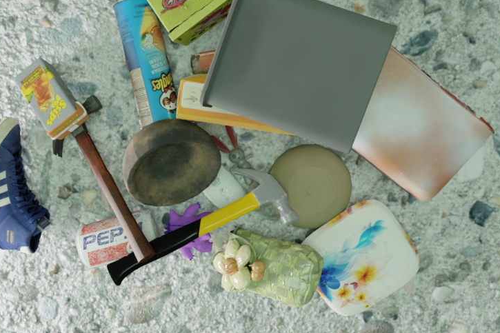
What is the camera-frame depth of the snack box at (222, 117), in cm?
104.1
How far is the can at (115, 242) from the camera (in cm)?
111.1
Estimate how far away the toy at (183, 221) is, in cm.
111.7
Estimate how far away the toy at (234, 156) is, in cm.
111.0
